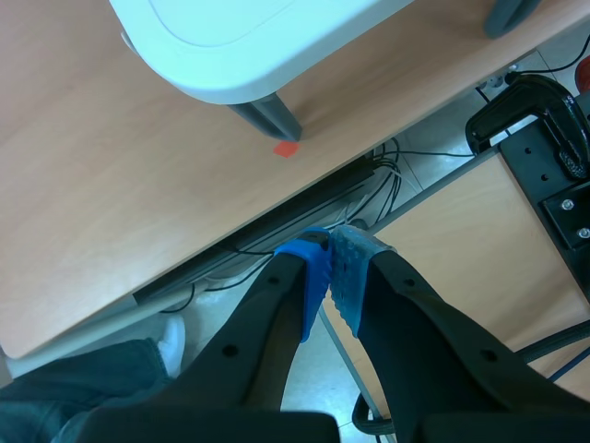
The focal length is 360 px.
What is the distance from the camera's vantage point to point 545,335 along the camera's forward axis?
14.33 inches

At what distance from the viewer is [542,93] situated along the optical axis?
13.06 inches

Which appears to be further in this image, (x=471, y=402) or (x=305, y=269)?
(x=305, y=269)

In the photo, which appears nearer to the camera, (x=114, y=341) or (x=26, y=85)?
(x=26, y=85)

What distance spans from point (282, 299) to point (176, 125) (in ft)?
1.35

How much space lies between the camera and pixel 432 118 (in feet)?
3.25

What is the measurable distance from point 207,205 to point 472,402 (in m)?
0.41

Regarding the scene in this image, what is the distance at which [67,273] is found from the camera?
0.47 meters

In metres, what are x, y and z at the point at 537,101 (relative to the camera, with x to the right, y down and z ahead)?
(0.228, -0.121, 0.340)

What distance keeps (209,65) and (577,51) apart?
1.10 m

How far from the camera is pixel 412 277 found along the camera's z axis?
96mm

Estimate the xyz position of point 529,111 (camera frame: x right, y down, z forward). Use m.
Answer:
(0.231, -0.118, 0.358)

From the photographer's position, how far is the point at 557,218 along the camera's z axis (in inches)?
13.39

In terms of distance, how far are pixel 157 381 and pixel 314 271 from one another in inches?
43.13

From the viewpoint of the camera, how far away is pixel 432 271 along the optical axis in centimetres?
37.6

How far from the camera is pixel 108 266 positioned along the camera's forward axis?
18.41 inches

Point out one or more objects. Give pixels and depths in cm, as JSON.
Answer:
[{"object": "bench leg", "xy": [268, 114], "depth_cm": 29.3}]

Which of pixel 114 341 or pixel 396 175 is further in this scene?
pixel 114 341
